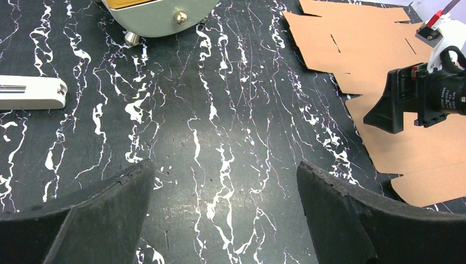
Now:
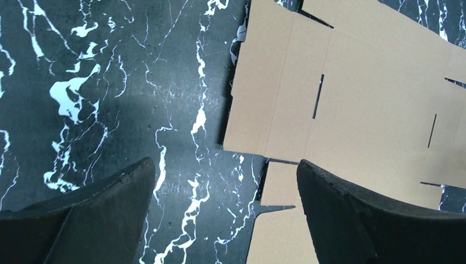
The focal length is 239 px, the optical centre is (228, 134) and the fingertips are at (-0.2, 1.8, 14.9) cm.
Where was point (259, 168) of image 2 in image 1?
[263, 135]
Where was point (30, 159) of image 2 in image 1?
[117, 146]
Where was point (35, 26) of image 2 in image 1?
[116, 81]
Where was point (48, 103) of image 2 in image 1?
[124, 115]
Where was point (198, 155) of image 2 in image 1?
[218, 132]
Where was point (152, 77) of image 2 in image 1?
[178, 94]
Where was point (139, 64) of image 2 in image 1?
[170, 88]
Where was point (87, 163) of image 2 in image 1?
[150, 144]
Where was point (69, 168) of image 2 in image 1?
[139, 148]
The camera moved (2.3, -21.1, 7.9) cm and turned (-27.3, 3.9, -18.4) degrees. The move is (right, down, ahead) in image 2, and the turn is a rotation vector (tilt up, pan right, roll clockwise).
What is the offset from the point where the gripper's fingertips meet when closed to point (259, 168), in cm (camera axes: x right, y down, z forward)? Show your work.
Match in image 1: (263, 135)
Lens distortion: small
With the camera's turn undone = (263, 135) rotated by (27.3, -3.9, 18.4) degrees = (267, 25)
Disparity in y = 25 - 168 = -143 px
Pixels from centre = 25 - 134 = -109 px
Depth = (focal length · move down - pixels from centre · move ahead) / disparity = (239 · (-21.1) - (-109) · 7.9) / (-143) = (-5042.9 - (-861.1)) / (-143) = -4181.8 / (-143) = 29.2 cm
Right of the camera = (x - centre x) · depth / focal length = (259 - 228) · 29.2 / 239 = 3.8 cm
Down from the camera = (y - centre y) · depth / focal length = (168 - 134) · 29.2 / 239 = 4.2 cm
Offset = (right, down, depth) - fingertips = (3.8, 4.2, 29.2) - (-0.2, 1.8, 14.9) = (4.0, 2.4, 14.3) cm
Would closing now pinch that exact spot? no
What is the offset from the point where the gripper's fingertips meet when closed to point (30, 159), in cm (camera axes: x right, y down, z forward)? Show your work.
Match in image 1: (117, 146)
Lens distortion: small
With the camera's turn undone = (117, 146) rotated by (27.3, -3.9, 18.4) degrees = (102, -22)
Disparity in y = -22 - 159 = -181 px
Pixels from centre = -22 - 134 = -156 px
Depth = (focal length · move down - pixels from centre · move ahead) / disparity = (239 · (-21.1) - (-156) · 7.9) / (-181) = (-5042.9 - (-1232.4)) / (-181) = -3810.5 / (-181) = 21.1 cm
Right of the camera ≈ -17.9 cm
Down from the camera ≈ 2.3 cm
Offset = (right, down, depth) - fingertips = (-17.9, 2.3, 21.1) - (-0.2, 1.8, 14.9) = (-17.7, 0.5, 6.2) cm
Would closing now pinch that exact spot? no
